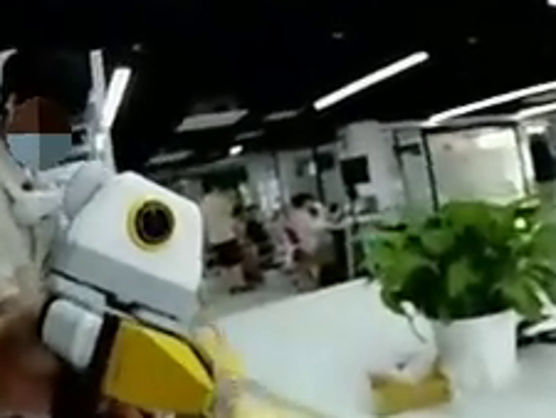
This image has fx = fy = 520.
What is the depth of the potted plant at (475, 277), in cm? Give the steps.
Real size ≈ 26.6 cm
Endpoints: (427, 319), (548, 216)
Size in the image = √((548 - 427)² + (319 - 216)²) = 159 px
Depth = focal length · real size / size in the image = 520 · 26.6 / 159 = 87.0 cm
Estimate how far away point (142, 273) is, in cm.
24.1
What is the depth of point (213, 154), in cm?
553.5
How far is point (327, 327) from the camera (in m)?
1.483
